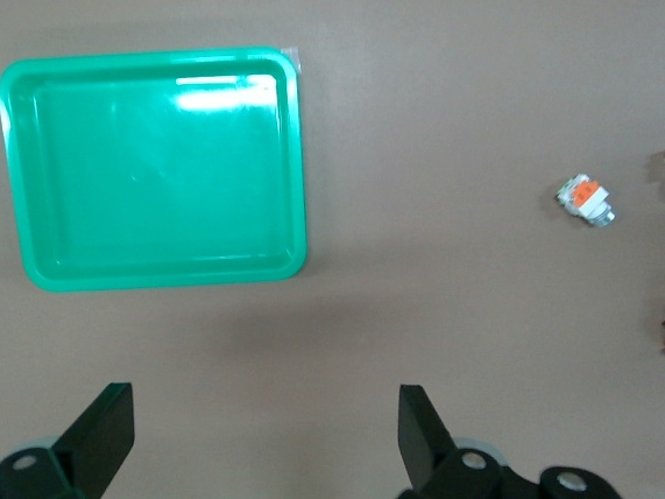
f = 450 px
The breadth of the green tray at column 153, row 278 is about 0.336 m.
